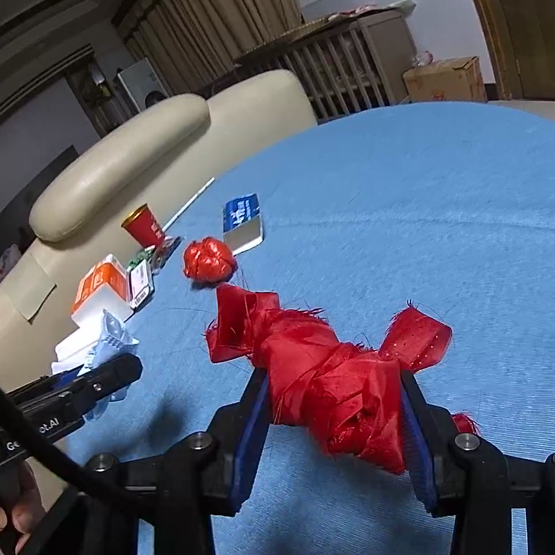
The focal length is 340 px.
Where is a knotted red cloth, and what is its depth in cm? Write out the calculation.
Pixel: (211, 262)
Opposite edges: (210, 237), (210, 283)
Size in pixels = 283 - 237 = 46 px
True size ≈ 5.8 cm
Distance = focal length * true size / size in pixels = 340 * 5.8 / 46 = 42.9 cm
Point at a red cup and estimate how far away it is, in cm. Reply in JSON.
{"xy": [144, 227], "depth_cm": 57.9}
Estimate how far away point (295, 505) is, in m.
0.19
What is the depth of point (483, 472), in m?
0.06
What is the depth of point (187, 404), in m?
0.29
